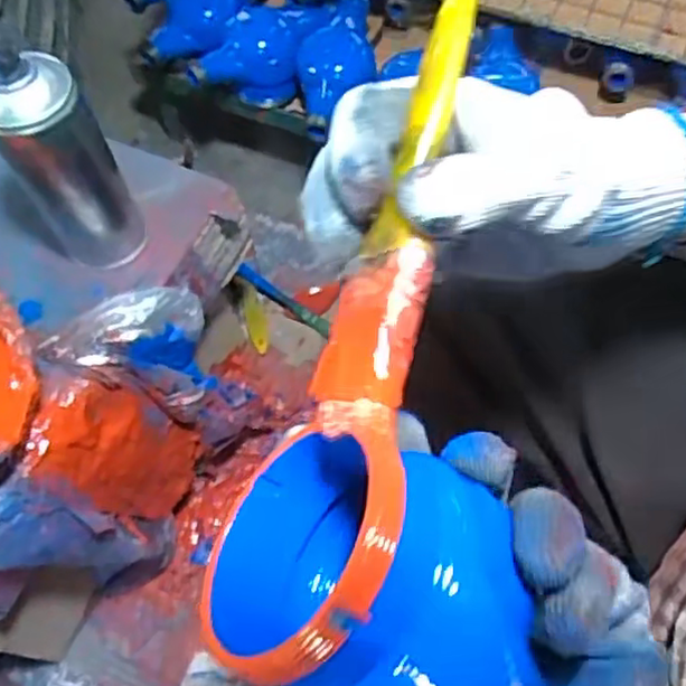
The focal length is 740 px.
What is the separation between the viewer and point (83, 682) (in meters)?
0.730

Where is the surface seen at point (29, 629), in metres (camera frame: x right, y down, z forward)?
(-0.263, 0.247, 0.662)

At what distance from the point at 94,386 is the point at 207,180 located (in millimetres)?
212

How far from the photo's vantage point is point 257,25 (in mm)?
828

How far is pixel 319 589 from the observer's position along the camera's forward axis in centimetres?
24.9

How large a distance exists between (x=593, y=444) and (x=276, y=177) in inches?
27.08

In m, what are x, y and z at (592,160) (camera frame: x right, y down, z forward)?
(0.094, -0.067, 0.269)

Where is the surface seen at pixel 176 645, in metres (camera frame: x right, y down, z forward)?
(-0.154, 0.291, 0.725)

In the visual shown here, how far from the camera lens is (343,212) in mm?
251

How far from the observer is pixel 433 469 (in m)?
0.238

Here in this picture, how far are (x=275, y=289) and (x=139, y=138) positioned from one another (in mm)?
340

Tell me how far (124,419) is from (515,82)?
1.726 feet

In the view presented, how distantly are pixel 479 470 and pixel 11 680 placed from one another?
2.199ft

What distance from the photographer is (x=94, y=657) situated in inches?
29.01

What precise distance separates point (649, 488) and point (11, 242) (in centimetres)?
54.8

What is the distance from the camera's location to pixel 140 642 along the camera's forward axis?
2.408 ft

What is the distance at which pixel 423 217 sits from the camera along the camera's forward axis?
0.740 ft

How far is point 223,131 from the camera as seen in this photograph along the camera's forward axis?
1012 mm

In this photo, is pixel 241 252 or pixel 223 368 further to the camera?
pixel 223 368
